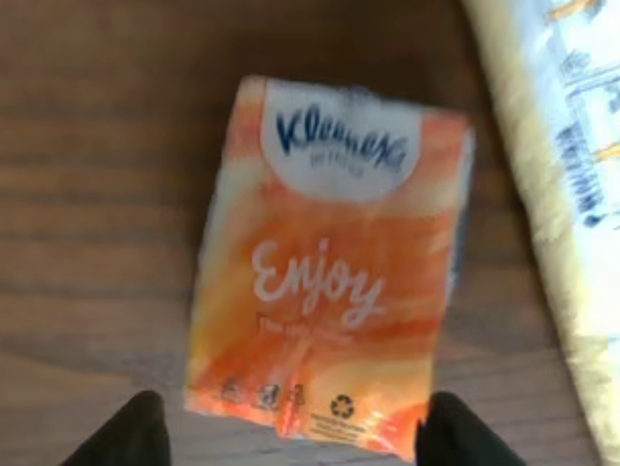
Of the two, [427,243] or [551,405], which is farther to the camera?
[551,405]

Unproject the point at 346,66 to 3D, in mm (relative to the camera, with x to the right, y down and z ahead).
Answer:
(9, -43, 170)

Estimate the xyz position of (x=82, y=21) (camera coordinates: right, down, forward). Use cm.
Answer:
(-6.0, -5.6, 17.0)

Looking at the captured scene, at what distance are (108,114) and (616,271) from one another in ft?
0.413

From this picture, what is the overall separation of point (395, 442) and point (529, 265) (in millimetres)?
62

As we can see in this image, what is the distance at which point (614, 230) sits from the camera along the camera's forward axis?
5.42 inches

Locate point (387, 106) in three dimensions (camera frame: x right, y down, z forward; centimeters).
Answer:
(1.6, -2.7, 14.1)

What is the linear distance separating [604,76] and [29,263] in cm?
14.3

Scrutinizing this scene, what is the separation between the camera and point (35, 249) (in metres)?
0.169

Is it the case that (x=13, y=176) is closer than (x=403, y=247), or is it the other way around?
(x=403, y=247)

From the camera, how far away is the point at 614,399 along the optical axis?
141 mm

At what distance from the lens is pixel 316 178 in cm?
13.7

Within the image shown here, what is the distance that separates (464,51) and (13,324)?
0.447 ft

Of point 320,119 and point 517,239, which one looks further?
point 517,239

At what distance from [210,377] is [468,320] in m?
0.069

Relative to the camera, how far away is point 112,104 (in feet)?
0.556

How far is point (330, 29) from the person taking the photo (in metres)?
0.170

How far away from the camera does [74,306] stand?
169mm

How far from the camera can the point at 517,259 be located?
17.0 centimetres

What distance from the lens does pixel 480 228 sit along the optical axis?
0.170 metres

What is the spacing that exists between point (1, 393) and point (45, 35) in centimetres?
9.4
